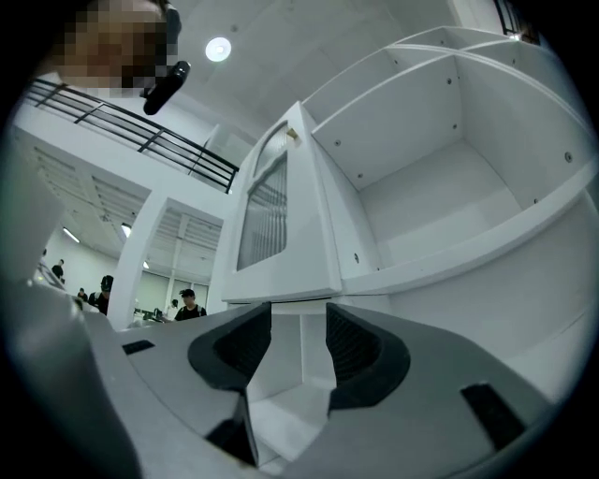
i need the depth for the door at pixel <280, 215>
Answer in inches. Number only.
9.0
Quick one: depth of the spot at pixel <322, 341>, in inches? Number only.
12.8
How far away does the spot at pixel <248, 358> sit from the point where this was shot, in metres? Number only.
0.071
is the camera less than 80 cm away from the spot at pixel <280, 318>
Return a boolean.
true
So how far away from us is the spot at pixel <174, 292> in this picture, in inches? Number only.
156.0
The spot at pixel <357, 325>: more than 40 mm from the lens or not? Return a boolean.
true
